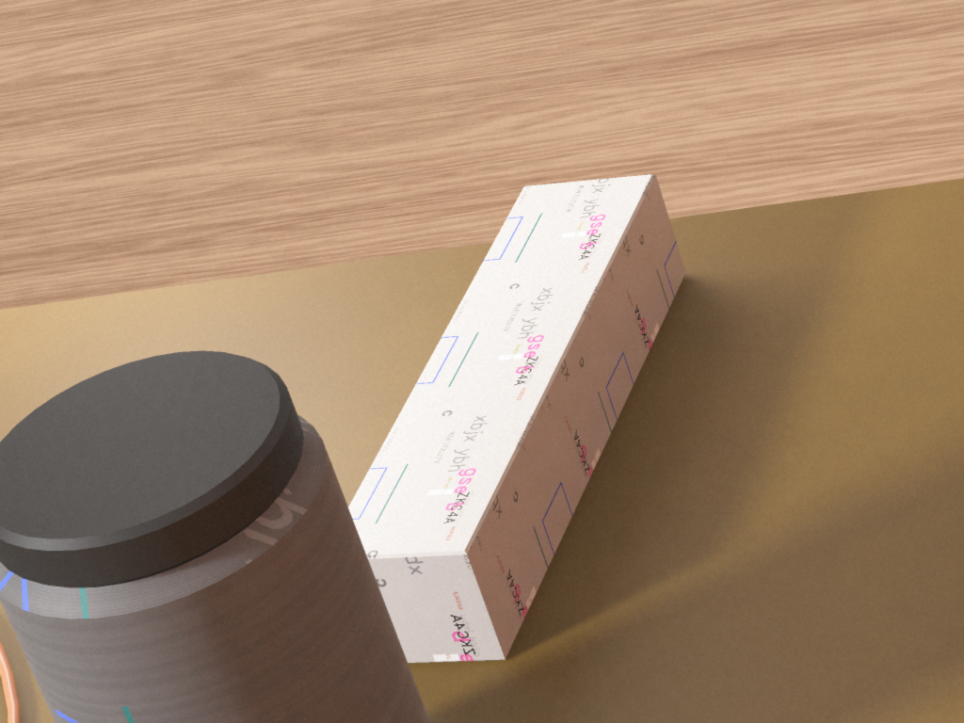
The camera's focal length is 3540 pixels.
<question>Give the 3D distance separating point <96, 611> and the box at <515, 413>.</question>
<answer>22.2 cm</answer>
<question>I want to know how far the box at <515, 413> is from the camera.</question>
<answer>104.4 cm</answer>
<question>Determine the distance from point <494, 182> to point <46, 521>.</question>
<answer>182.8 cm</answer>
